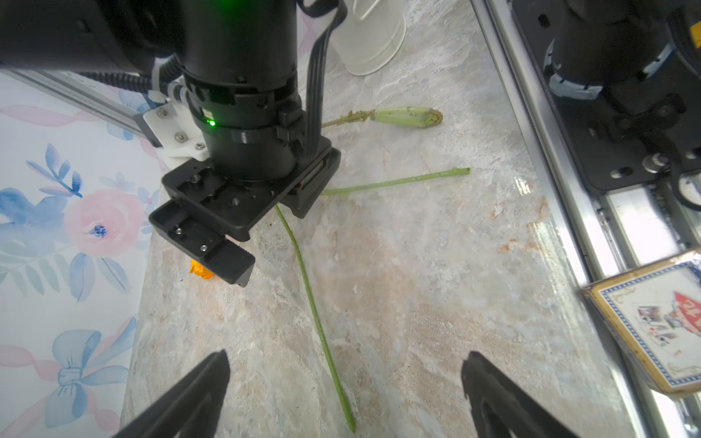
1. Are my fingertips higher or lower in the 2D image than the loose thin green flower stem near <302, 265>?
The fingertips are lower in the 2D image.
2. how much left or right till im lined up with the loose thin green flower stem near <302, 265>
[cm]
Lining my fingers up with the loose thin green flower stem near <302, 265> takes a sideways move of 5.0 cm to the left.
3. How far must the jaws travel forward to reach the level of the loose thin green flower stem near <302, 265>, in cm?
Moving straight along its axis, the tool tip reaches the level of the loose thin green flower stem near <302, 265> after 19.4 cm.
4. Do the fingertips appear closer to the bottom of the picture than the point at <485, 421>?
No.
